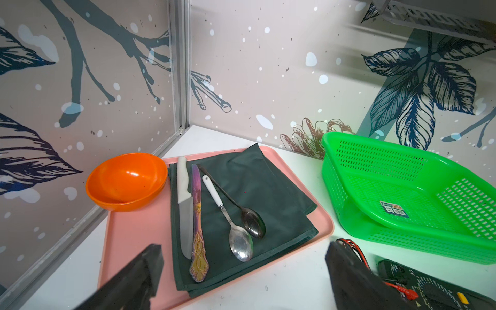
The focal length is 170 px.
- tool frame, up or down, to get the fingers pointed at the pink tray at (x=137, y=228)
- Down.
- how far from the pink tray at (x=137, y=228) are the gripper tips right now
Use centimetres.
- 25.7 centimetres.
